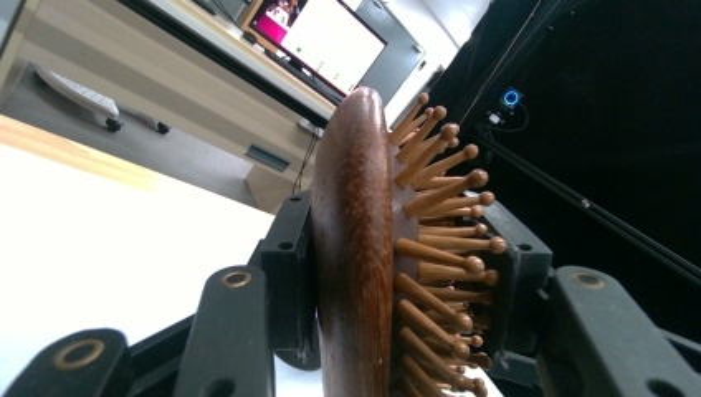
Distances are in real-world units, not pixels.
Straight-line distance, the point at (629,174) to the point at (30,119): 2.19 m.
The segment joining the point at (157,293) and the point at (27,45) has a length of 1.26 m.
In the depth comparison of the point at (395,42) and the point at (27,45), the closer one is the point at (27,45).
